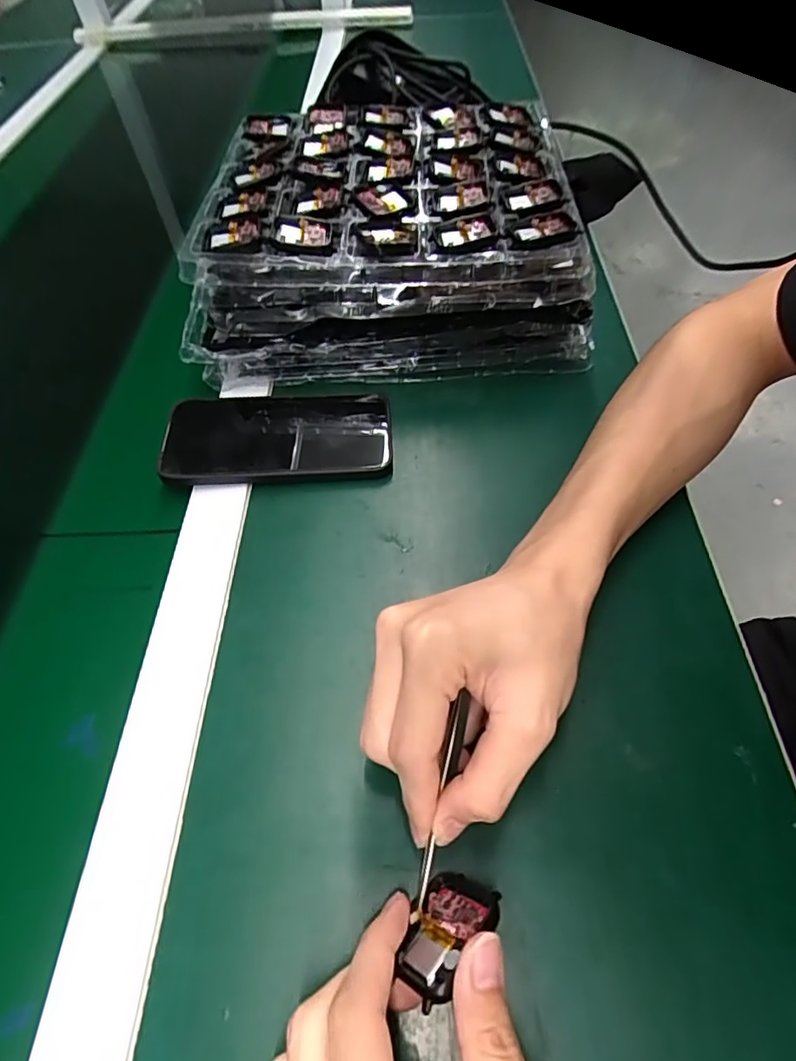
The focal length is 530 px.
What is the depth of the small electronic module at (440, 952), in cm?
21.8
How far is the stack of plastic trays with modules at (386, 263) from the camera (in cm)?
45.9
